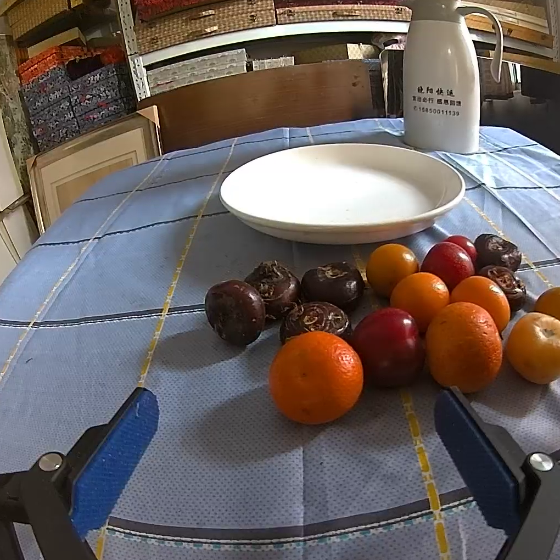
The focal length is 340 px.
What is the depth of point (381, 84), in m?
1.09
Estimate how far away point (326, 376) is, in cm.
14.5
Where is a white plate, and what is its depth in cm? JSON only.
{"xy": [323, 192], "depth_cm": 37.1}
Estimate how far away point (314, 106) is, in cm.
113.5
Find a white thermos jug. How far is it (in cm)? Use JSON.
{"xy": [442, 78], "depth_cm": 41.2}
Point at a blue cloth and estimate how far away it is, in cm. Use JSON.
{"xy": [350, 526], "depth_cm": 11.8}
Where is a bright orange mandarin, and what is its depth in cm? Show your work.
Pixel: (317, 378)
Edge pixels: (269, 377), (362, 377)
Size in the image = 362 - 269 = 93 px
Physical size ≈ 4.3 cm
Depth = focal length · physical size / size in the image = 340 · 4.3 / 93 = 15.7 cm
